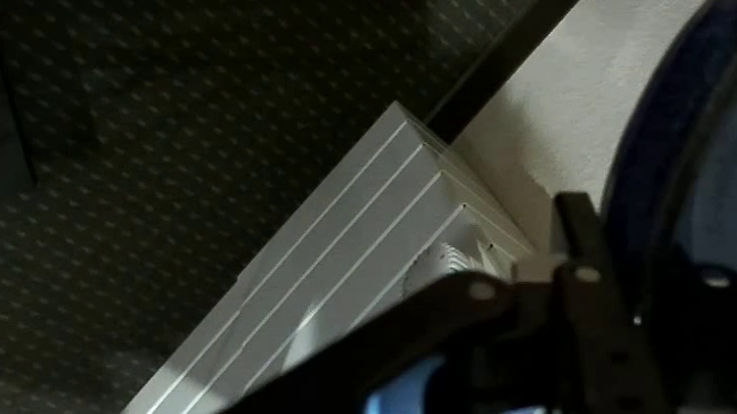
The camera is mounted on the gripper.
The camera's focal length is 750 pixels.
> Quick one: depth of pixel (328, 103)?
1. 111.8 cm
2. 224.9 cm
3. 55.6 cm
1.
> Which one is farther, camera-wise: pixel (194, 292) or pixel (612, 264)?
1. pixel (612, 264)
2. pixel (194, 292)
2.
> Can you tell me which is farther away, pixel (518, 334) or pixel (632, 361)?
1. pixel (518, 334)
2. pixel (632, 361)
1.
